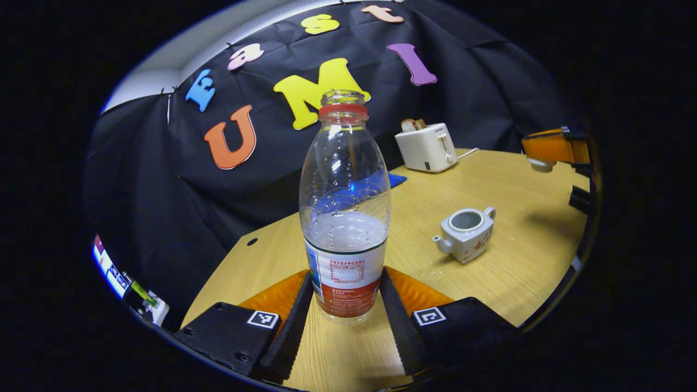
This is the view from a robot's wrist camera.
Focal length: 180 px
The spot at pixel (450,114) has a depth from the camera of 581 millimetres.
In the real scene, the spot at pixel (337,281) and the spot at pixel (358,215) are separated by 56 millimetres, point to point.
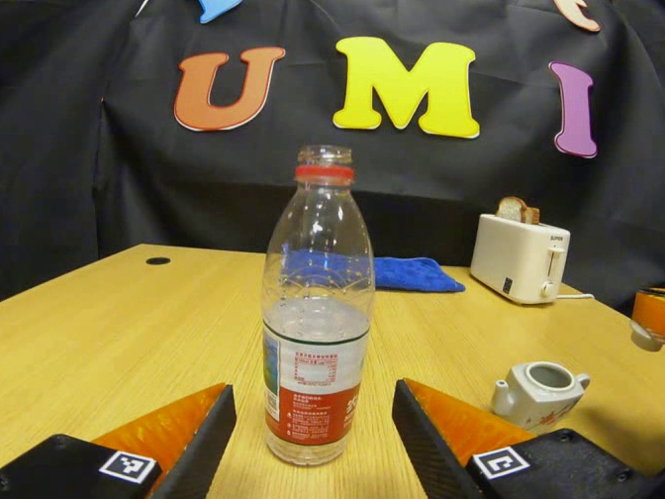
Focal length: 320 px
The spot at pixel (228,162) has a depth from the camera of 655 millimetres.
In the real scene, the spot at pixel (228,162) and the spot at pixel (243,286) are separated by 344 millimetres, point to point.
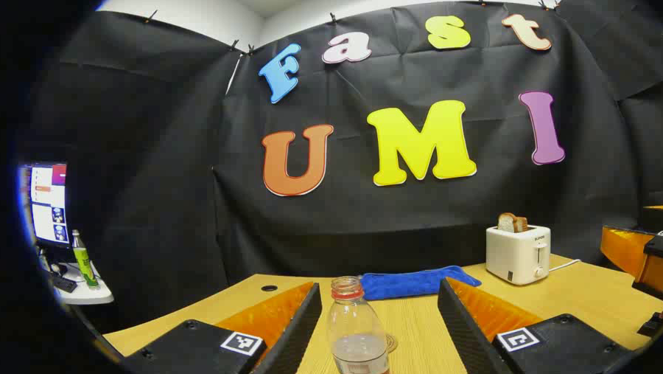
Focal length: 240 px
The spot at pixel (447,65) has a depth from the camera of 664 millimetres.
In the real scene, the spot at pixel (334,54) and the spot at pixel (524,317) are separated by 1040 millimetres, point to point.
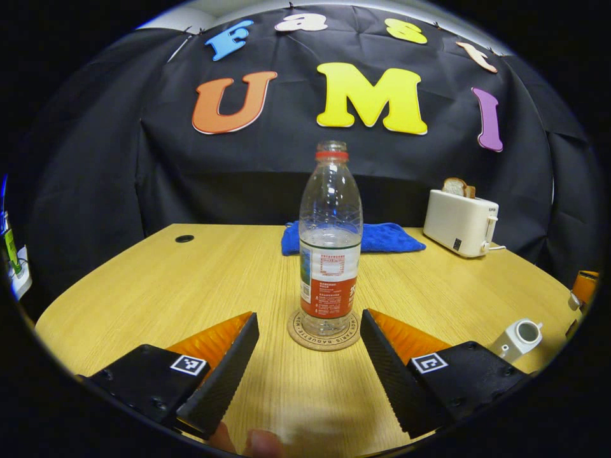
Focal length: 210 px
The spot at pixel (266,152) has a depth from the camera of 506 millimetres.
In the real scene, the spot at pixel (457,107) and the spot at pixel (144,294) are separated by 972 millimetres, point to point.
